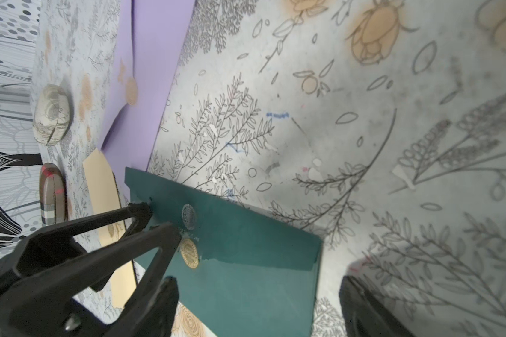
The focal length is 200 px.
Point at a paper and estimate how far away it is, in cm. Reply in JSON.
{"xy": [100, 182], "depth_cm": 28.7}
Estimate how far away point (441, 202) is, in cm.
7.3
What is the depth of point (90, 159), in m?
0.303
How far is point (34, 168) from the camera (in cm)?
60.4
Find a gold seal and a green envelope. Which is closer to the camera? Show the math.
Gold seal: at (188, 249), depth ≈ 17.2 cm
Green envelope: at (248, 290), depth ≈ 13.5 cm
Depths: 13.5 < 17.2
Answer: green envelope
